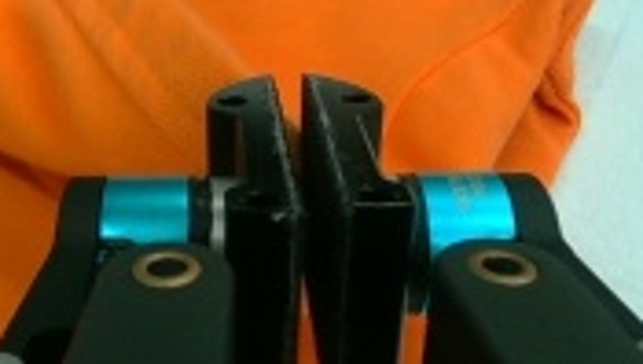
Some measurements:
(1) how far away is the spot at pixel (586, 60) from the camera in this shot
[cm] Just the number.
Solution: 22.5
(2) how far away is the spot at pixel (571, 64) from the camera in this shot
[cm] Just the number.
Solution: 21.5
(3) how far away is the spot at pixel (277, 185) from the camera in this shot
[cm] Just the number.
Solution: 9.1
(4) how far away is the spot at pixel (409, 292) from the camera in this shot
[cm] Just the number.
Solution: 9.1
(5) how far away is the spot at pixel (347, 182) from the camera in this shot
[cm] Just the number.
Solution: 9.0
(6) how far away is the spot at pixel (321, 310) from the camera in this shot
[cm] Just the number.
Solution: 9.7
